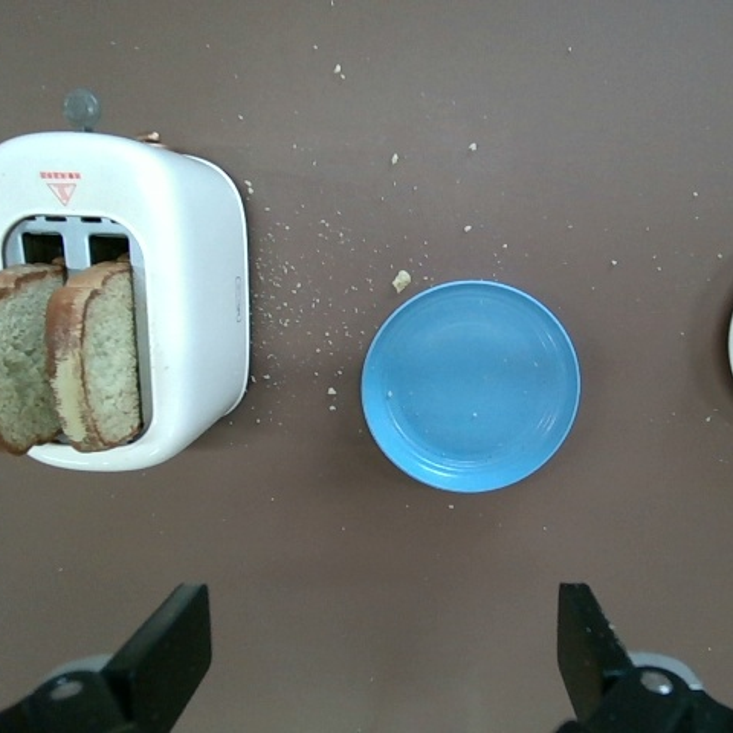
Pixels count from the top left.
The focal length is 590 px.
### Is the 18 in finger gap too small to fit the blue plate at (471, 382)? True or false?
False.

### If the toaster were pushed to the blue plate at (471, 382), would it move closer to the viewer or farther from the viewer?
Farther.

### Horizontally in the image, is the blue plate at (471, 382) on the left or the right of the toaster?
Right.

